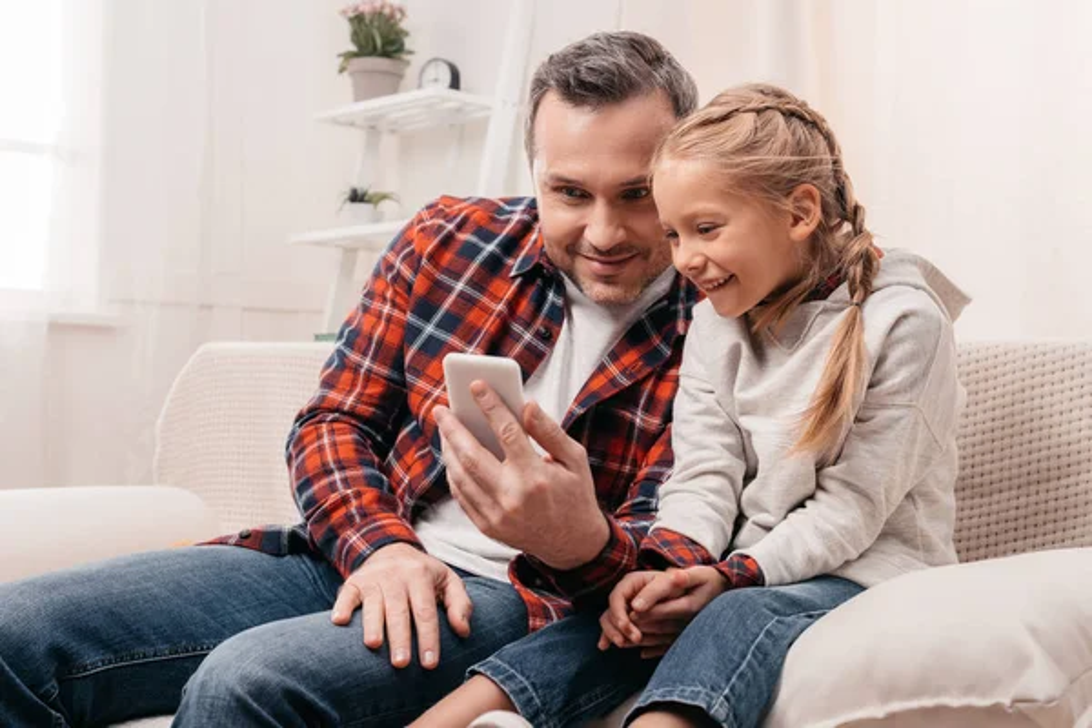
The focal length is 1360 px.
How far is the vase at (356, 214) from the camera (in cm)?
330.9
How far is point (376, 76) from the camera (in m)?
3.38
